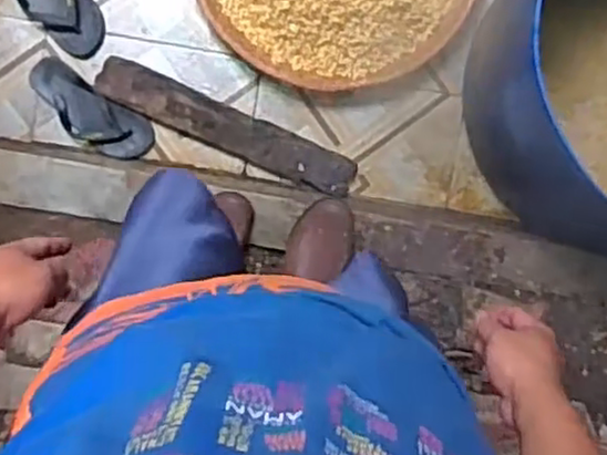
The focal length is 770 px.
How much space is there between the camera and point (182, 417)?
0.361 meters

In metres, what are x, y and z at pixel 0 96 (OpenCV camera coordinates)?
(-0.565, -0.245, 1.463)

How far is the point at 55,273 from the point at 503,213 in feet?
3.360

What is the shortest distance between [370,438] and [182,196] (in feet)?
1.780

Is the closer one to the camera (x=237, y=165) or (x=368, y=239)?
(x=368, y=239)

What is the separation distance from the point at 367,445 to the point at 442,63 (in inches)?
47.13

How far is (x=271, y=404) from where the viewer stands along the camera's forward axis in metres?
0.380

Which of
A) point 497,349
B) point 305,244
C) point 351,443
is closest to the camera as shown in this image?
point 351,443

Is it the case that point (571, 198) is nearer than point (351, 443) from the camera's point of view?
No

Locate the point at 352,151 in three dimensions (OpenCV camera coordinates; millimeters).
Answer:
(96, -149, 1492)

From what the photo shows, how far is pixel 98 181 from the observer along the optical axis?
1.339 m

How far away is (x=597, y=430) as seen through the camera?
1.386 metres

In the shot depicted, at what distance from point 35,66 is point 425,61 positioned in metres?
0.726

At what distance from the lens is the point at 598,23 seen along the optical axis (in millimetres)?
1400

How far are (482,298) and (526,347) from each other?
2.300 ft

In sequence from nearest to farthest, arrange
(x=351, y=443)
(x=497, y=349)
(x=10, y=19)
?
1. (x=351, y=443)
2. (x=497, y=349)
3. (x=10, y=19)

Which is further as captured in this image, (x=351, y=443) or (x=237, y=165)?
(x=237, y=165)

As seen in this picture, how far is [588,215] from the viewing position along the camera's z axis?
4.384 ft

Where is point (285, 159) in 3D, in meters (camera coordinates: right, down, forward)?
(-0.034, -0.126, 1.442)

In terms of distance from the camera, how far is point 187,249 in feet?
2.631

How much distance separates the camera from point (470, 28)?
56.31 inches

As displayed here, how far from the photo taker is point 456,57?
1447 mm

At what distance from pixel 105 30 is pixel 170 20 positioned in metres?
0.121
